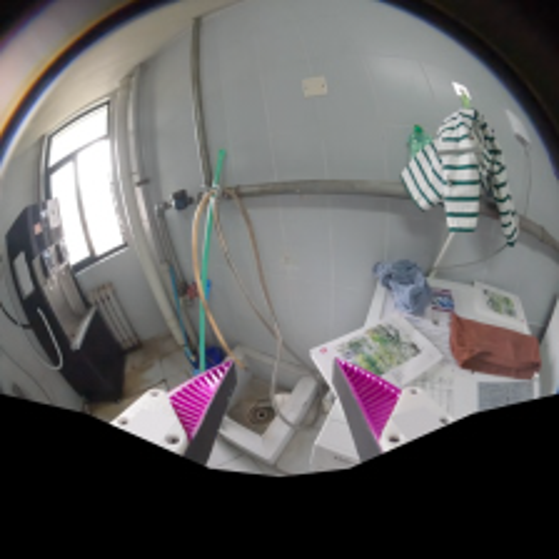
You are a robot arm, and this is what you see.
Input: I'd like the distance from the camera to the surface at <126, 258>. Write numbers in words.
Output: One hundred sixty-seven centimetres
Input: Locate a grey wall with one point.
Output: <300, 126>
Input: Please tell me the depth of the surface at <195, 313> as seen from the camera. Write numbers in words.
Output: One hundred fifty-nine centimetres
